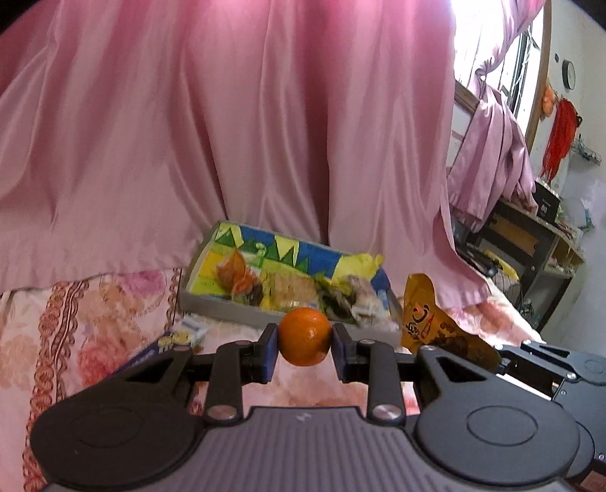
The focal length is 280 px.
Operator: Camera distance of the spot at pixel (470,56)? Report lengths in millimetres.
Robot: 665 mm
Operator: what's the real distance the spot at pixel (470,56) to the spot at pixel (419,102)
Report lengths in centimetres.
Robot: 51.3 cm
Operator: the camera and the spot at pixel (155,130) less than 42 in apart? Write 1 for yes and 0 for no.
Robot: 1
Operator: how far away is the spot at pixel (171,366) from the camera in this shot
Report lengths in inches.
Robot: 3.0 in
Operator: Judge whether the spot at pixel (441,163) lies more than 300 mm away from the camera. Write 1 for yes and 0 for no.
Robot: 1
